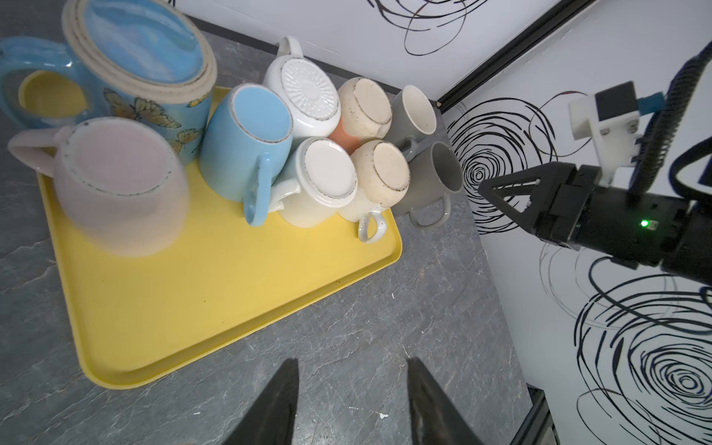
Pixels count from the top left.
In the camera's view, which way would the grey mug seen at [428, 175] need to slide to line up with the cream mug seen at [115, 169]: left or right? Return JSON.
Answer:
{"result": "left"}
If the cream mug seen at [115, 169] and the grey mug seen at [428, 175] swapped places, would the cream mug seen at [115, 169] end up closer to the camera than it is now? Return JSON.
Answer:
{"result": "no"}
Which side of the frame should the arm head for if it wants to touch the blue mug seen at [248, 133]: left or right? Return JSON.
Answer:
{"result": "left"}
Which side of the blue mug seen at [248, 133] needs a block so the grey mug seen at [428, 175] can't slide sideways into it, right or left, from the camera's view? Return JSON.
Answer:
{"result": "right"}
For an observer way out past the cream mug seen at [115, 169] and the grey mug seen at [428, 175], facing the camera, which would be the foreground object, the cream mug seen at [115, 169] or the grey mug seen at [428, 175]? Return JSON.
Answer:
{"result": "the grey mug"}
